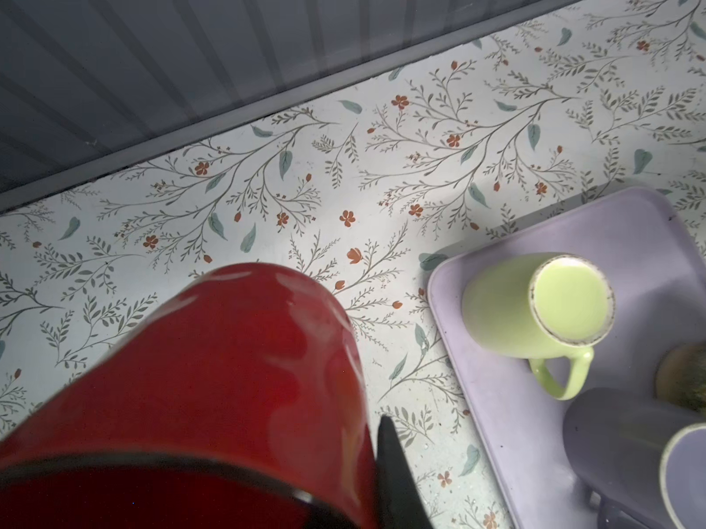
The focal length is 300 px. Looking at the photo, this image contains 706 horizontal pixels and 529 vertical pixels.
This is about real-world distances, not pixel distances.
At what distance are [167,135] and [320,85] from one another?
0.643 feet

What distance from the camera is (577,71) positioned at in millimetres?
339

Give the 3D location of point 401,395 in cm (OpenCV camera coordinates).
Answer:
(4.8, 11.7, 28.4)

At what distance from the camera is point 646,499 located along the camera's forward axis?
0.622 feet

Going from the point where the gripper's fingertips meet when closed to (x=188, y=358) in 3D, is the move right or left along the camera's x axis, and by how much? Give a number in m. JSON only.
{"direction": "left", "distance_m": 0.038}

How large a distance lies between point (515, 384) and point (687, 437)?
0.112 meters

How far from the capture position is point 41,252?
33.4 centimetres

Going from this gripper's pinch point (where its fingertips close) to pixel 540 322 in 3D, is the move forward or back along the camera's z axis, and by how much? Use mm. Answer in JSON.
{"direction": "forward", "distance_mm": 94}

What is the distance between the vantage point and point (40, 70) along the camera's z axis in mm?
278

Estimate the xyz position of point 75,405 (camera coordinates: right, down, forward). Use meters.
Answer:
(-0.048, 0.023, 0.054)

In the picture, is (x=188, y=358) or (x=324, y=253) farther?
(x=324, y=253)

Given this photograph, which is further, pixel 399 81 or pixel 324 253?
pixel 399 81

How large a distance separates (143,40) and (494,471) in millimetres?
484

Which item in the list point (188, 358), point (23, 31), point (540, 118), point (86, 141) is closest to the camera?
point (188, 358)

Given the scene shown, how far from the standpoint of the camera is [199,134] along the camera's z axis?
0.364 meters

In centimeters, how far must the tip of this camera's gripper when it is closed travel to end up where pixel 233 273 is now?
6.8

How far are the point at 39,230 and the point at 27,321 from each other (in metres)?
0.092

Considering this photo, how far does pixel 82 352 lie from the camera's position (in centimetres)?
31.1

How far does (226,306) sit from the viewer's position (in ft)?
0.283

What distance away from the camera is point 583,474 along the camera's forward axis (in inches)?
9.72

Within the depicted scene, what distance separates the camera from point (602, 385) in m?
0.272

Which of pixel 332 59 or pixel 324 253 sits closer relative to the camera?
pixel 324 253

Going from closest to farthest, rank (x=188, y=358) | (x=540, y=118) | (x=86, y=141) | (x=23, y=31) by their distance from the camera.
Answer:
1. (x=188, y=358)
2. (x=23, y=31)
3. (x=540, y=118)
4. (x=86, y=141)

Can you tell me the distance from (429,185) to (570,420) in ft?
0.819

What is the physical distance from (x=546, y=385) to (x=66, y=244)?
500 millimetres

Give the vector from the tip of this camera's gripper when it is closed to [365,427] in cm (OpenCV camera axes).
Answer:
(0.0, -1.0, -1.5)

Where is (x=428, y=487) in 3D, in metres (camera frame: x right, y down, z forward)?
(0.069, 0.190, 0.267)
